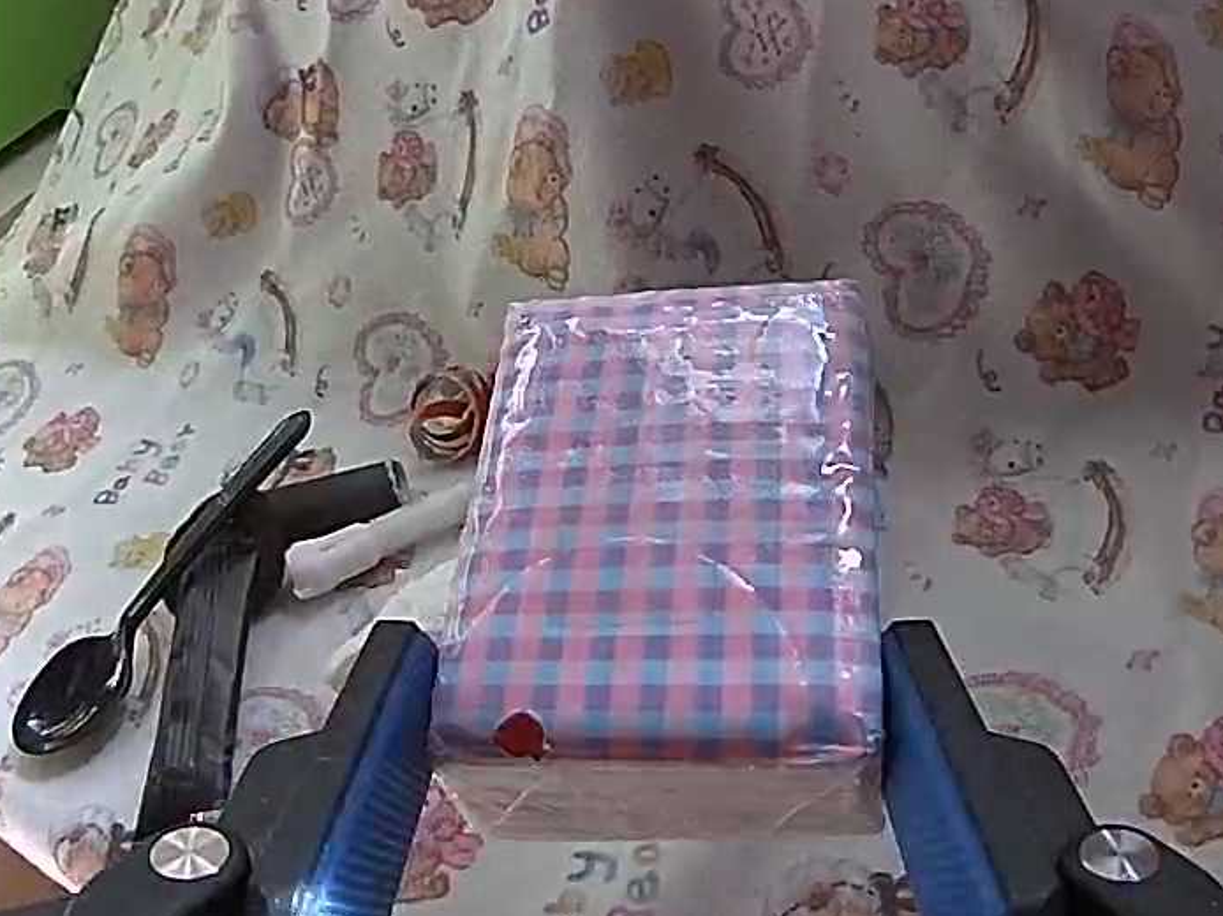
the plastic-wrapped pink-and-blue checked tissue pack grip opening:
0.047 m
the white tube camera range:
0.263 m
the bear-print cloth depth:
0.249 m
dist the bear-print cloth at column 1010, row 62 to the plastic-wrapped pink-and-blue checked tissue pack at column 684, row 538:
0.180 m
the plastic-wrapped pink-and-blue checked tissue pack vs the black spoon farther:
the black spoon
